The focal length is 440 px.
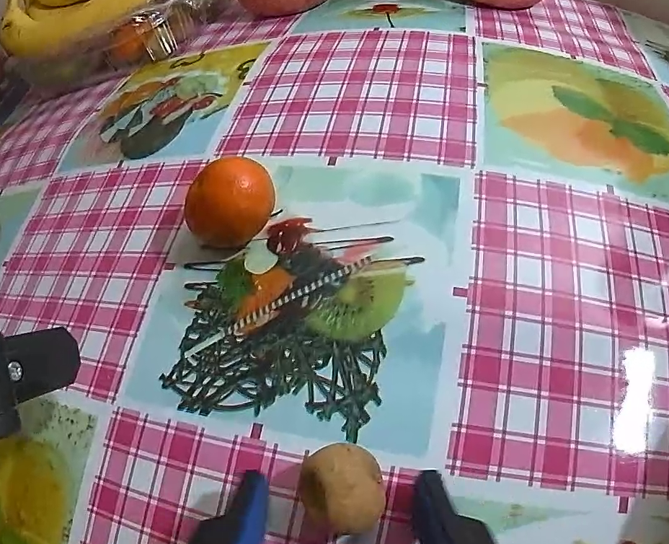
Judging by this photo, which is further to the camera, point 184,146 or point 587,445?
point 184,146

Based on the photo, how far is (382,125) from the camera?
0.20 m

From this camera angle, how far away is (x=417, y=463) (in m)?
0.12

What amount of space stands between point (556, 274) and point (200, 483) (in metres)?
0.15

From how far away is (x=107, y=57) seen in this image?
11.60 inches

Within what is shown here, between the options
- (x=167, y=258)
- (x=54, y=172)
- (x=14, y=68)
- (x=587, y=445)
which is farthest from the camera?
(x=14, y=68)

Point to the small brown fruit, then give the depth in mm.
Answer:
(342, 488), 102 mm

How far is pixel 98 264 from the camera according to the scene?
0.19 meters

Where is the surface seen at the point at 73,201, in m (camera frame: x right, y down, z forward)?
(-0.150, -0.049, 0.225)

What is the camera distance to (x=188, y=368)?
0.507ft

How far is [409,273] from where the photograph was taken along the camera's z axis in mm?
160

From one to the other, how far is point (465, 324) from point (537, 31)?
23.2cm

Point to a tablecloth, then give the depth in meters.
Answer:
(541, 278), 0.150 meters

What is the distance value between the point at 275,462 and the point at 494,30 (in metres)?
0.28

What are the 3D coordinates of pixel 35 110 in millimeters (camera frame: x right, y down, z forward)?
(-264, -163, 317)

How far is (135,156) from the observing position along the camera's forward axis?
0.23 meters

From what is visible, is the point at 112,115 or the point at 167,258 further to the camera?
the point at 112,115

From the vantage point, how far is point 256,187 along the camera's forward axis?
0.16 m

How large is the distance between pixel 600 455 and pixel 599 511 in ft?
0.06
